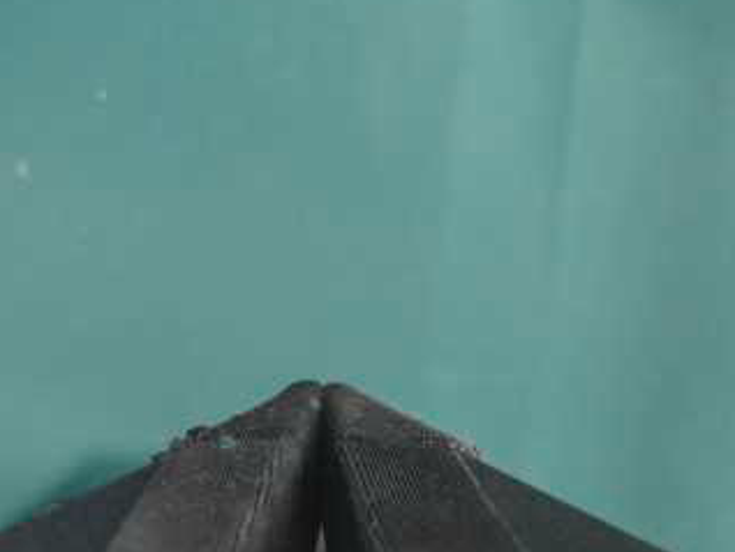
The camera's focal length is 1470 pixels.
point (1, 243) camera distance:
418 millimetres.
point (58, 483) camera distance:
427 millimetres.
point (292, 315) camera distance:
431 millimetres.
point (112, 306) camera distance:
424 millimetres.
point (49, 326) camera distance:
422 millimetres.
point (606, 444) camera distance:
448 millimetres.
